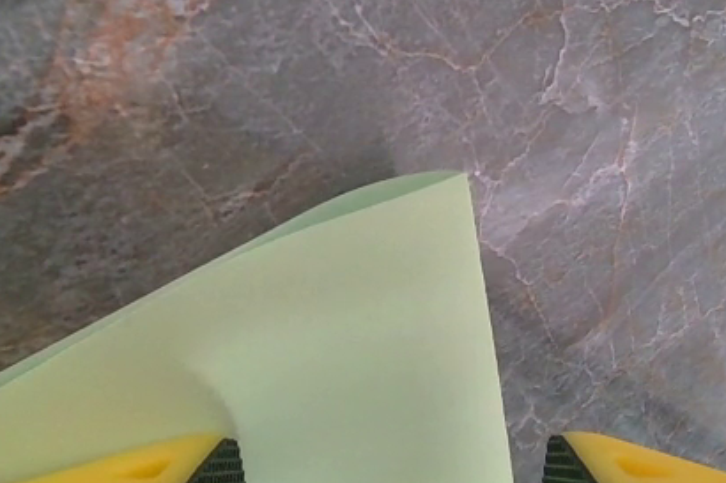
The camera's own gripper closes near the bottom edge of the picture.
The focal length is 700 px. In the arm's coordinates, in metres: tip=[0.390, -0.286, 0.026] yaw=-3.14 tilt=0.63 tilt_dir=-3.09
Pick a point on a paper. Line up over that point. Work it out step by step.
Paper: at (330, 344)
Going straight down, the gripper lands at: (350, 422)
Gap right in the image: about -0.002 m
Gap up in the image: about 0.015 m
Image right, in the arm's axes = (cos(yaw), sin(yaw)) = (cos(-3.14), sin(-3.14)) = (-1.000, -0.002)
Image up, in the arm's axes = (-sin(yaw), cos(yaw)) = (0.002, -1.000)
Move = gap right * image right + gap up * image up = -0.002 * (-1.000, -0.002) + 0.015 * (0.002, -1.000) = (0.002, -0.015) m
New position = tip + move = (0.390, -0.286) + (0.002, -0.015) = (0.392, -0.301) m
Length of the move = sqrt(0.002^2 + (-0.015)^2) = 0.015 m
Lined up to begin with (within 0.02 m)? 0.015 < 0.02, so yes
